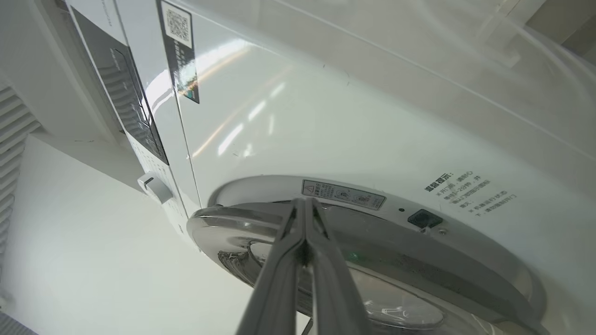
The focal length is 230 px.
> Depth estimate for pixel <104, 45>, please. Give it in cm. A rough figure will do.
20 centimetres
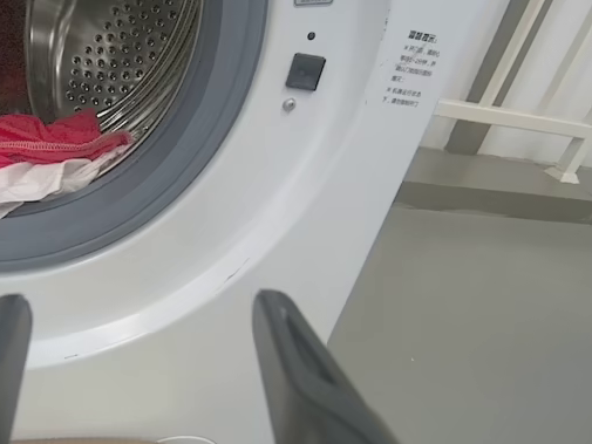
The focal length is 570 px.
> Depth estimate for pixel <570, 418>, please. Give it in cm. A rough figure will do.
105 centimetres
